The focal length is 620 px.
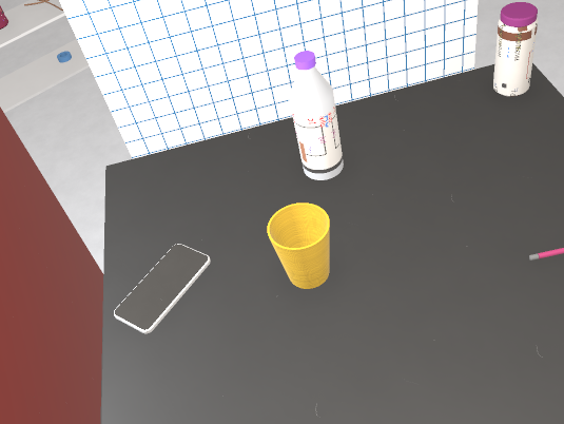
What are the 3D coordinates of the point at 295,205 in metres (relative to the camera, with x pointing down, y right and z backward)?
(-0.009, 0.019, -0.851)

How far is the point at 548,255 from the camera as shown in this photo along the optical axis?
836 mm

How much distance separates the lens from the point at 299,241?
891 mm

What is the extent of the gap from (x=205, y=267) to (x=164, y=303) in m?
0.08

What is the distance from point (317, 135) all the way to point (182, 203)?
259mm

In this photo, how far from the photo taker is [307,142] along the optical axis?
972 millimetres

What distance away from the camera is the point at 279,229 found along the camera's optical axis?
0.86 metres

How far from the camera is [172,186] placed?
3.542 ft

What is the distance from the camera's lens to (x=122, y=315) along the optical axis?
889 mm

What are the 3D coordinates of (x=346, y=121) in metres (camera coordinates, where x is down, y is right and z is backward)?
(-0.161, 0.115, -1.118)

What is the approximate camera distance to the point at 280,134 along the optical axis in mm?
1126

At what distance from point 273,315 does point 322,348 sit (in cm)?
8.7

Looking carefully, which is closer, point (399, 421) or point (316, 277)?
point (399, 421)

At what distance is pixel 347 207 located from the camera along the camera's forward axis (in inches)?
38.22

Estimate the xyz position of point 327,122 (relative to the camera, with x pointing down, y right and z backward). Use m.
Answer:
(-0.135, 0.069, -0.946)

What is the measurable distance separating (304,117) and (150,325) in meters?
0.38

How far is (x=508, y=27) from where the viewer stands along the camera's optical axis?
3.270ft

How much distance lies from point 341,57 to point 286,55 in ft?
0.41

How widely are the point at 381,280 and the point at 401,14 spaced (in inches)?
27.75

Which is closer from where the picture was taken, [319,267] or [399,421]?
[399,421]
